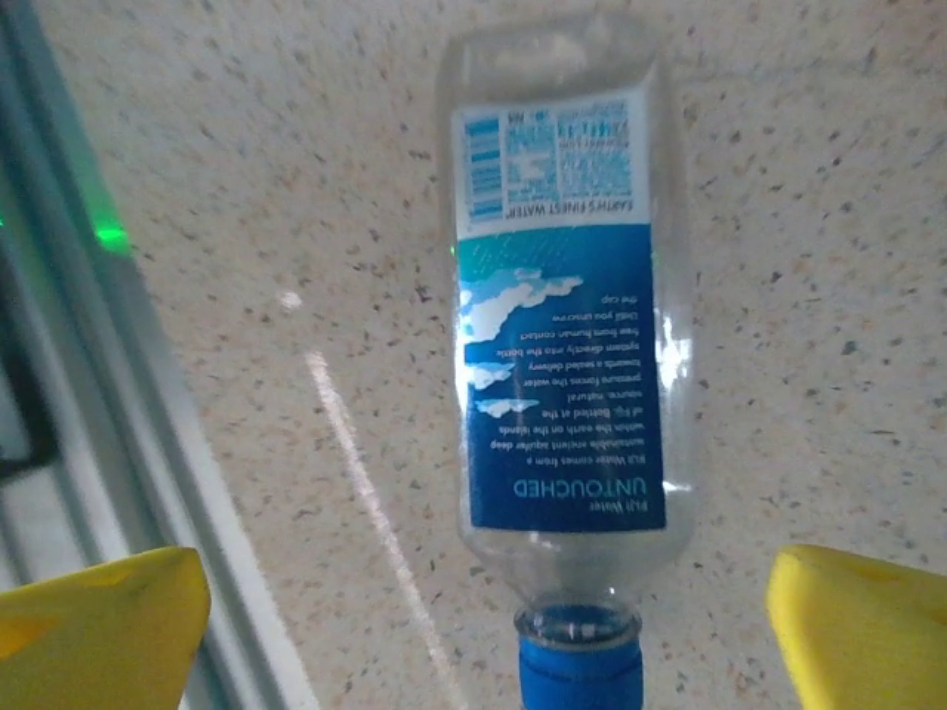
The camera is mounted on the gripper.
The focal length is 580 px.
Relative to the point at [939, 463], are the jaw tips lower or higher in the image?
lower

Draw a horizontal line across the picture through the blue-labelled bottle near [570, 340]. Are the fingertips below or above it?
below

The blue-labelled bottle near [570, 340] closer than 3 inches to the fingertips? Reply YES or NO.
YES

